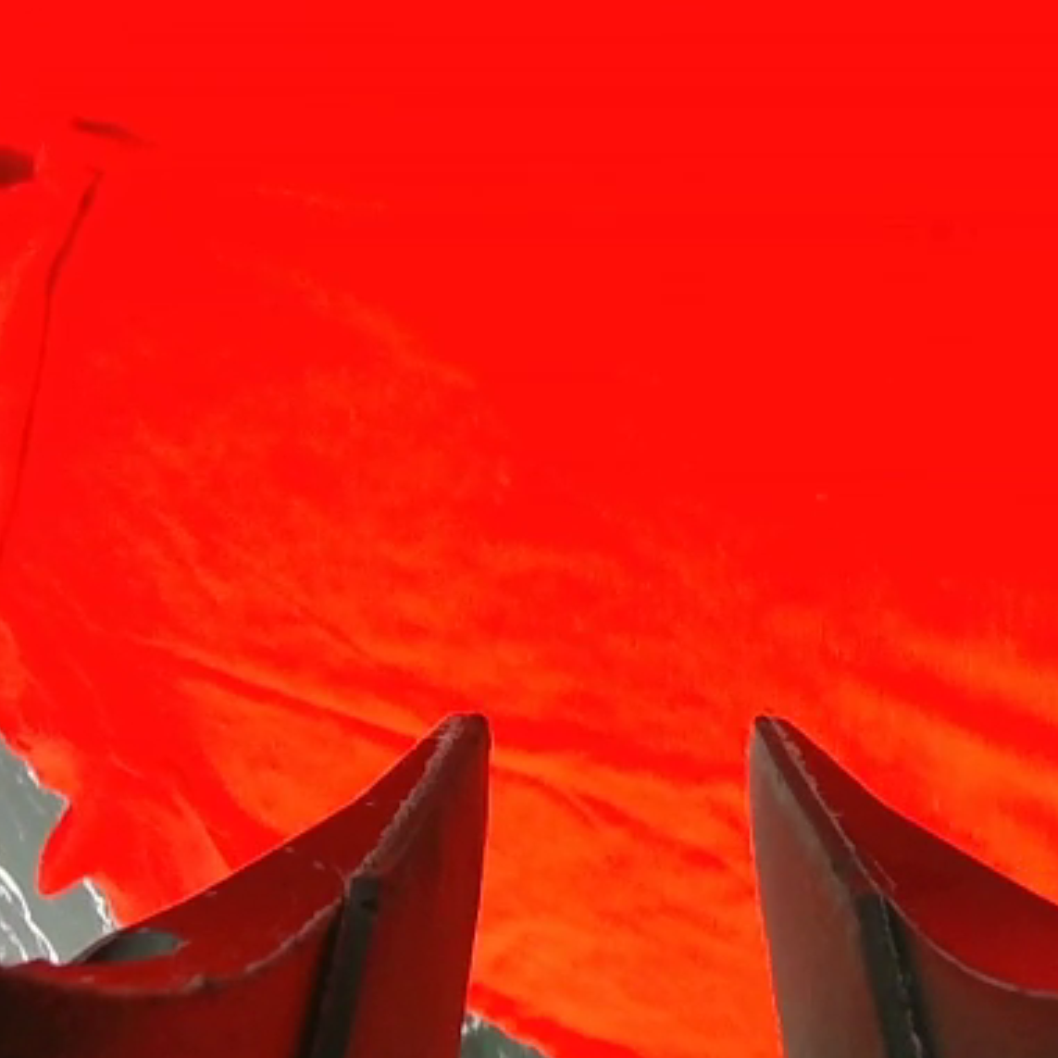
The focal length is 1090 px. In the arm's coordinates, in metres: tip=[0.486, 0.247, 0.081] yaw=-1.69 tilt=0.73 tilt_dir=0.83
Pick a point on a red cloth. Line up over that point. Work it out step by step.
Red cloth: at (945, 345)
Going straight down, the gripper lands at: (825, 569)
Gap right in the image ≈ 0.018 m
Gap up in the image ≈ 0.043 m
Image right, in the arm's axes = (cos(yaw), sin(yaw)) = (cos(-1.69), sin(-1.69)) = (-0.119, -0.993)
Image up, in the arm's axes = (-sin(yaw), cos(yaw)) = (0.993, -0.119)
Move = gap right × image right + gap up × image up = 0.018 × (-0.119, -0.993) + 0.043 × (0.993, -0.119) = (0.041, -0.023) m
Goal = tip + move = (0.486, 0.247) + (0.041, -0.023) = (0.527, 0.224) m
Length of the move = √(0.041² + (-0.023)²) = 0.047 m
Already lined up (within 0.02 m)? 0.047 ≥ 0.02, so no
